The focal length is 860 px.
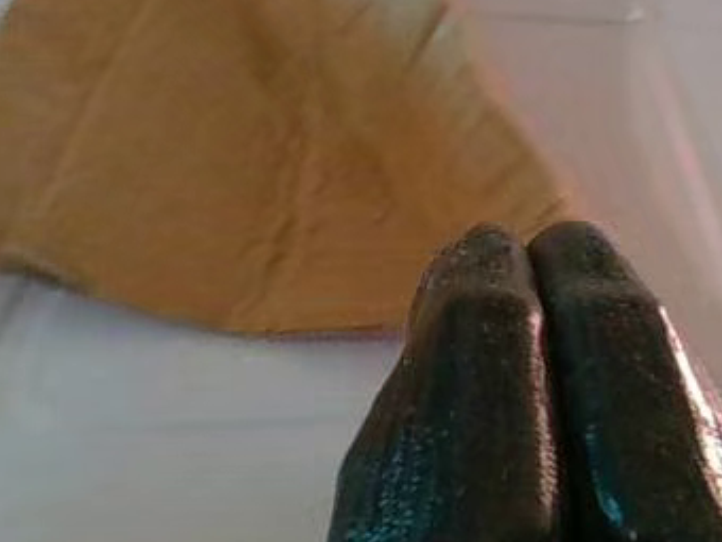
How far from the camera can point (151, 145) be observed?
14.7cm

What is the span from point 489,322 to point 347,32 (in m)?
0.110

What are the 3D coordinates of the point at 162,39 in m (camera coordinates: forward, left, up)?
(0.159, 0.036, 0.042)

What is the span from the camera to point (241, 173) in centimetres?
14.9

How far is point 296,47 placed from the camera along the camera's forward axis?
16.6cm

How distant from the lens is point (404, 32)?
6.22 inches

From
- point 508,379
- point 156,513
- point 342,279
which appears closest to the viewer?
point 508,379

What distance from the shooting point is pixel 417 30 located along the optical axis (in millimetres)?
157

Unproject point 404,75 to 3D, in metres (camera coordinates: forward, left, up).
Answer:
(0.155, -0.008, 0.036)

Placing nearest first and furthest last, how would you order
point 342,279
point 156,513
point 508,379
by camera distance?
1. point 508,379
2. point 156,513
3. point 342,279

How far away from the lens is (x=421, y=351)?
0.068 metres

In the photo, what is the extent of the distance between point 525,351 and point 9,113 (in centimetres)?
11.1

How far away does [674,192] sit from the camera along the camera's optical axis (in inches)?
6.30

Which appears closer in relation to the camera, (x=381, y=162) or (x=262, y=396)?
(x=262, y=396)

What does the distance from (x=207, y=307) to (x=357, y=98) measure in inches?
1.92

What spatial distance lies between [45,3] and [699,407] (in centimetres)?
14.0

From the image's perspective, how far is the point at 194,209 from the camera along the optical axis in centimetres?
14.4

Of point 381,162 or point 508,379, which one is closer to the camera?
point 508,379

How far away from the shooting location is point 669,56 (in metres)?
0.197

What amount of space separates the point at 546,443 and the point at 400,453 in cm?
1.1

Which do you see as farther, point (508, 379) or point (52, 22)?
point (52, 22)

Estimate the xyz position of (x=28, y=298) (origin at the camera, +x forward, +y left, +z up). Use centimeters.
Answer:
(13.3, 4.9, -0.4)

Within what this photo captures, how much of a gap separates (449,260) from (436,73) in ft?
0.236
